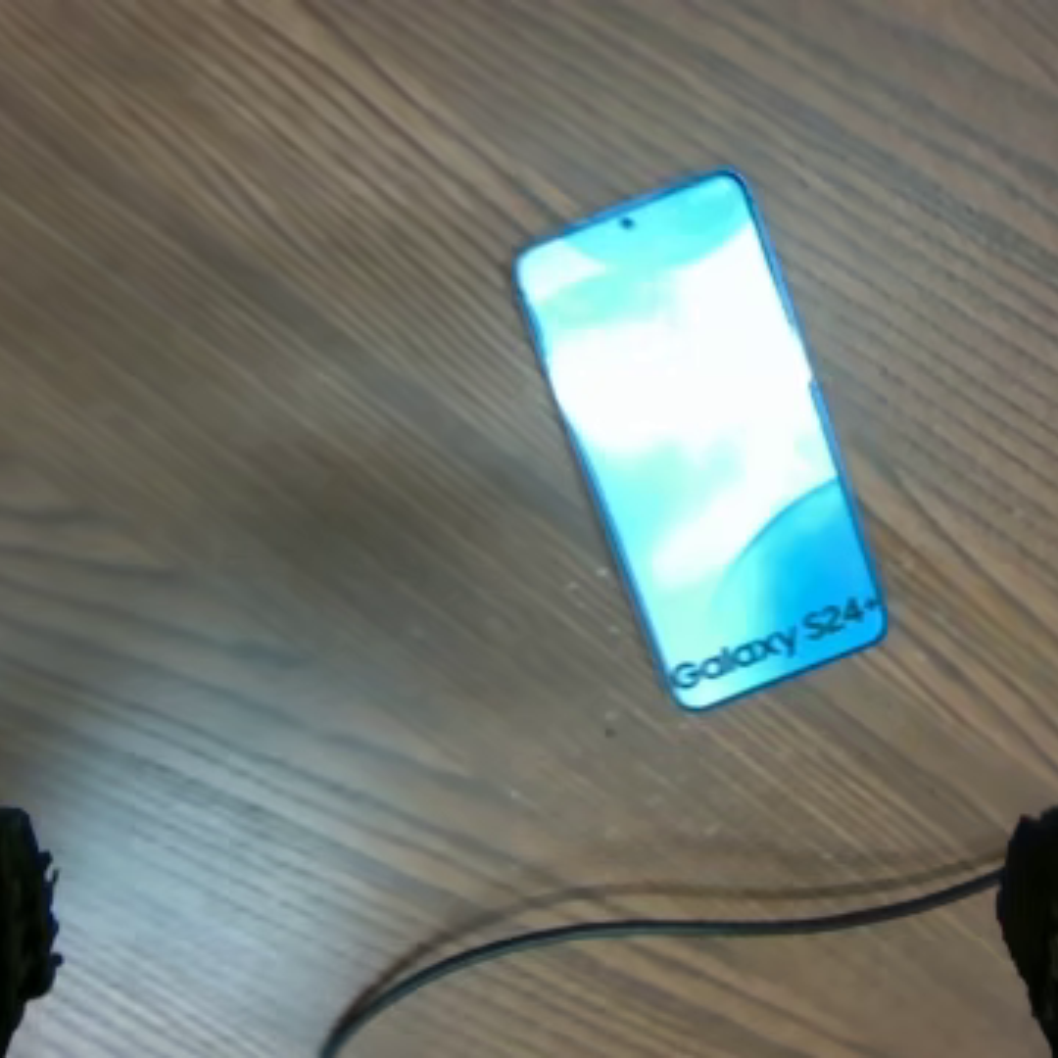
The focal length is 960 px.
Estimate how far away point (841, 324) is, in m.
0.30
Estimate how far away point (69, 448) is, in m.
0.29
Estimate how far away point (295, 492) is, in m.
0.30
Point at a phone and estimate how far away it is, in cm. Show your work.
Location: (650, 289)
Endpoints: (621, 208), (787, 673)
Span in the image = sqrt((787 - 621)^2 + (673 - 208)^2) = 494 px
Real span ≈ 15.4 cm
Distance = focal length * real span / span in the image = 960 * 15.4 / 494 = 29.9 cm
